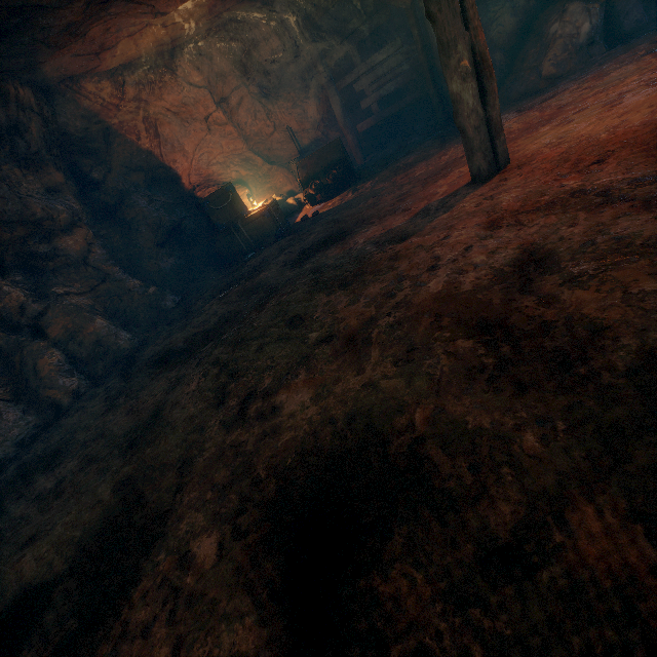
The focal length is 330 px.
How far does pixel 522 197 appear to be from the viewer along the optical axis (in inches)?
145

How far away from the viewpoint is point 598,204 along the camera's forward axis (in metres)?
2.84

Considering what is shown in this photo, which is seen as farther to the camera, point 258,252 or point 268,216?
point 268,216

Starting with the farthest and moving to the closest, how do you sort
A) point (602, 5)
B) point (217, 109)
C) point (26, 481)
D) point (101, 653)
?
point (217, 109) → point (602, 5) → point (26, 481) → point (101, 653)

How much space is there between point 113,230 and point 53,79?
345 cm

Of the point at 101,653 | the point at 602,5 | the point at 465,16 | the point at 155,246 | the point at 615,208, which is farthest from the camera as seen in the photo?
the point at 155,246

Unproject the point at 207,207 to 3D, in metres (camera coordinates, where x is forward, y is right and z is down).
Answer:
(8.40, -3.08, -3.08)

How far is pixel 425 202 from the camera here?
5.24 m

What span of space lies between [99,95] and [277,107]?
18.0 feet

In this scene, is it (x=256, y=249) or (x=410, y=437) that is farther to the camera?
(x=256, y=249)

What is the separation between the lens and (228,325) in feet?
17.1

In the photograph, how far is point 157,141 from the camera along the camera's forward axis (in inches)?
397

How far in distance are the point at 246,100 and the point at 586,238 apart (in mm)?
12121

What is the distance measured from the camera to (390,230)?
500 centimetres

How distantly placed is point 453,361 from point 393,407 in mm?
504

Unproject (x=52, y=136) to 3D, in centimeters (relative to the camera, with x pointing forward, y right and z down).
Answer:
(743, -623, -435)

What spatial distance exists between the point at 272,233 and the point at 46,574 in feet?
25.5

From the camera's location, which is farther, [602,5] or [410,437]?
[602,5]

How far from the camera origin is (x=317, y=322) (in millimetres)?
3438

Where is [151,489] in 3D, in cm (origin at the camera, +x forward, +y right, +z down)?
(271, -146, 133)

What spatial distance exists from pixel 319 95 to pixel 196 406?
1172cm

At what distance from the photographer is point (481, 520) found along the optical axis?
4.74ft

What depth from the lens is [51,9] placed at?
448cm
